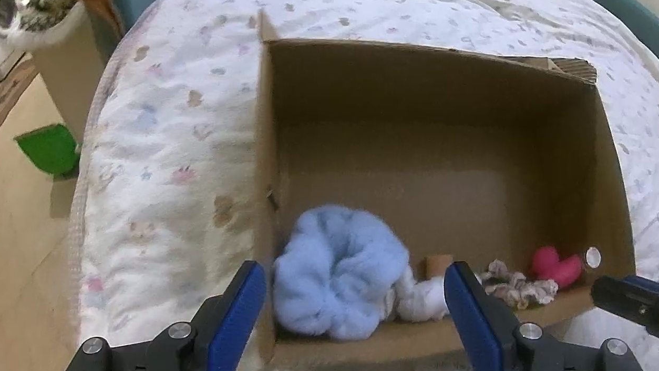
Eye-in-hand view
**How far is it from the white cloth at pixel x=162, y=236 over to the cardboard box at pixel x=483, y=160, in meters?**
0.308 m

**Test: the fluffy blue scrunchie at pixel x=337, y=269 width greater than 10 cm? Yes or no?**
no

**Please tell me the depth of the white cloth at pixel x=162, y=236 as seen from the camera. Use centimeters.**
24.5 cm

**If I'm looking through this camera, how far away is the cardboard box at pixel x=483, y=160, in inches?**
11.9 in

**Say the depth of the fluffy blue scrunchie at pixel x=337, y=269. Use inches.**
7.7 in

